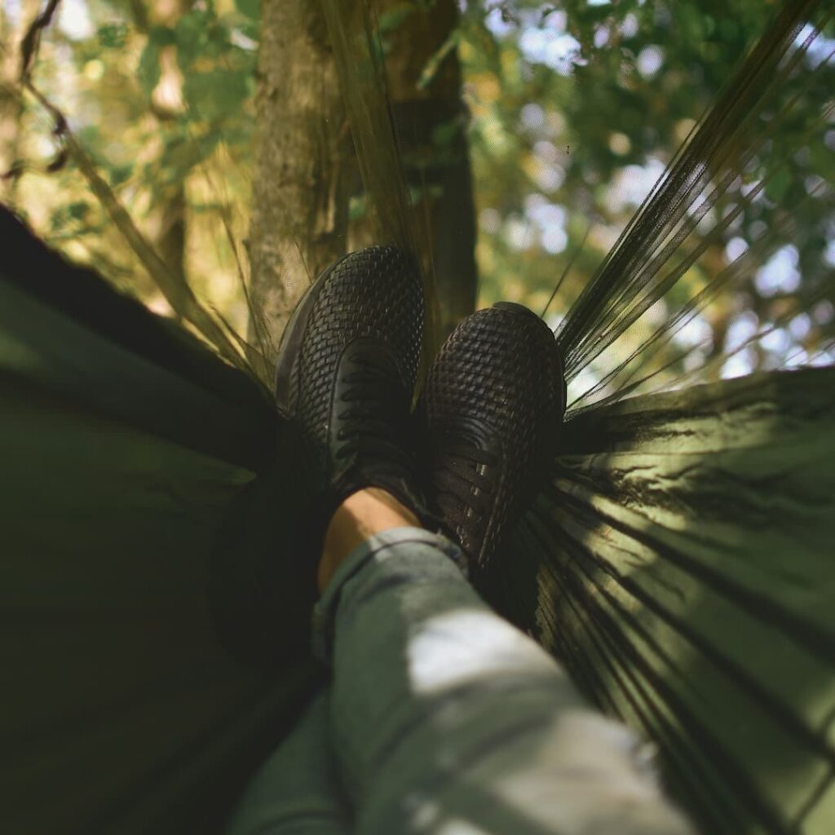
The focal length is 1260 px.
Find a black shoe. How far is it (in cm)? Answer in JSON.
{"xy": [355, 374], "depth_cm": 91.5}
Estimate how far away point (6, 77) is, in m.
0.829
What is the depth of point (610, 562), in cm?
81.3
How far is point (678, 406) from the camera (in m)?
0.816
